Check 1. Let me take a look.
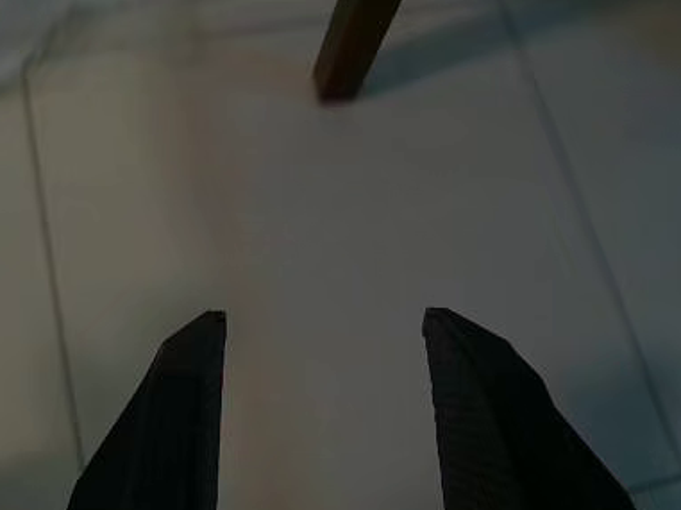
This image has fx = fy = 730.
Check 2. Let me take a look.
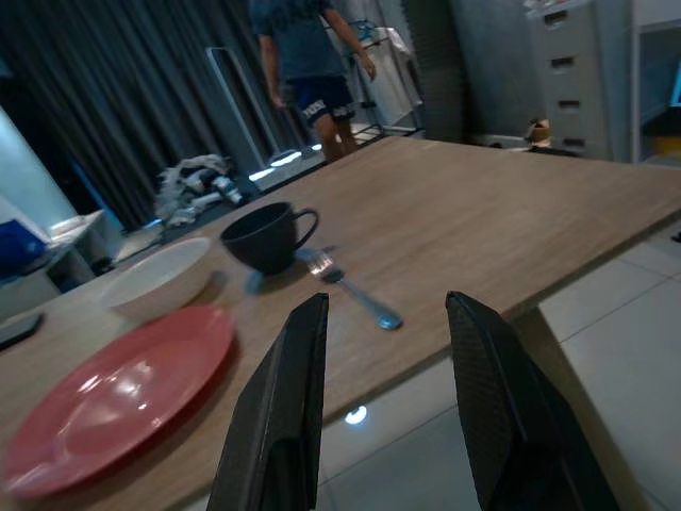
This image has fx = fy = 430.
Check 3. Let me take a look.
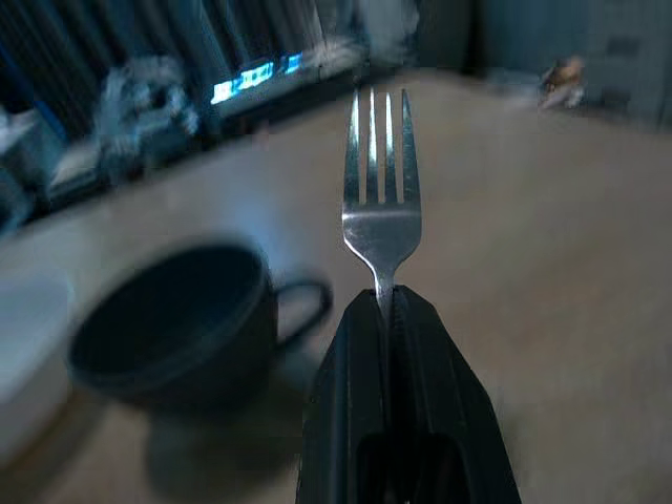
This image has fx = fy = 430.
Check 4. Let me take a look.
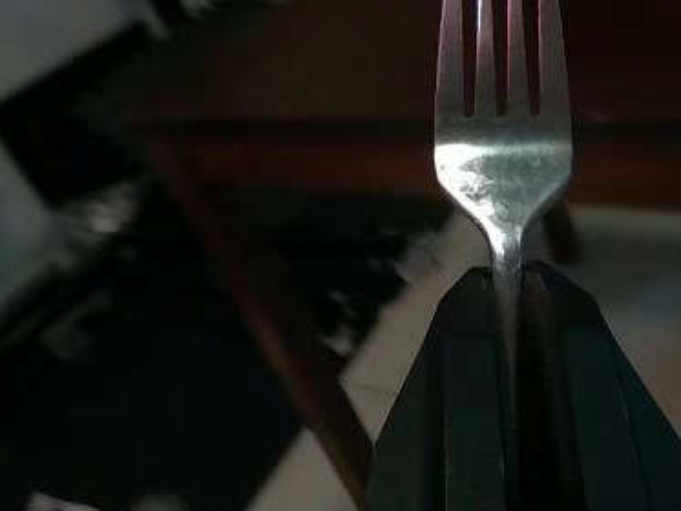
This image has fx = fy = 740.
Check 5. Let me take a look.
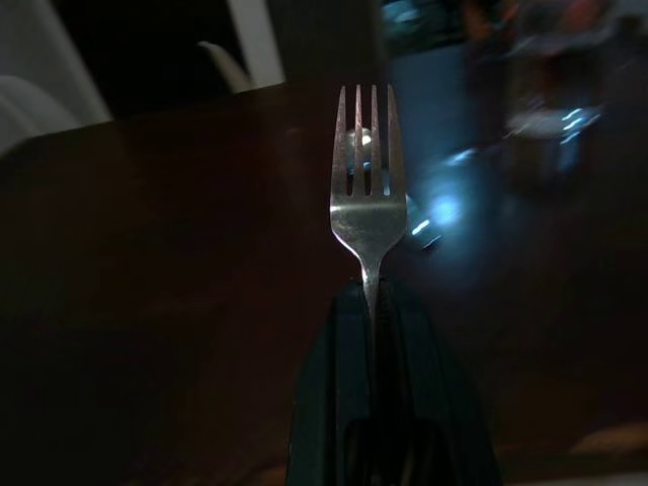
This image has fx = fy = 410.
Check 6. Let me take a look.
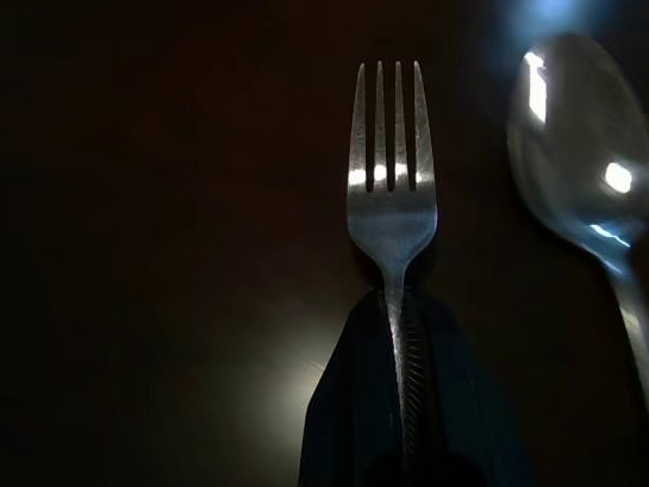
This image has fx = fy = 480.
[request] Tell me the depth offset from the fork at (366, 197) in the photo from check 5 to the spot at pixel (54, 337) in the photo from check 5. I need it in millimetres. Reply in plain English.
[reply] The distance from the camera to the spot at pixel (54, 337) in the photo from check 5 exceeds that to the fork at (366, 197) in the photo from check 5 by 171 mm.
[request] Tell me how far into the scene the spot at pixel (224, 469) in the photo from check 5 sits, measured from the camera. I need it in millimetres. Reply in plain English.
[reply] From the lens, the spot at pixel (224, 469) in the photo from check 5 is about 199 mm away.
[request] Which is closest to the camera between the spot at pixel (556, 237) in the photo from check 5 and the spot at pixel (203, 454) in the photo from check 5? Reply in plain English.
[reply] Comparing how far the spot at pixel (556, 237) in the photo from check 5 and the spot at pixel (203, 454) in the photo from check 5 are from the camera, the nearer is the spot at pixel (203, 454) in the photo from check 5.
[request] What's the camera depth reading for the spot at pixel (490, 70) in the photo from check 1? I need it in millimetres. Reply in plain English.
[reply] From the lens, the spot at pixel (490, 70) in the photo from check 1 is about 876 mm away.
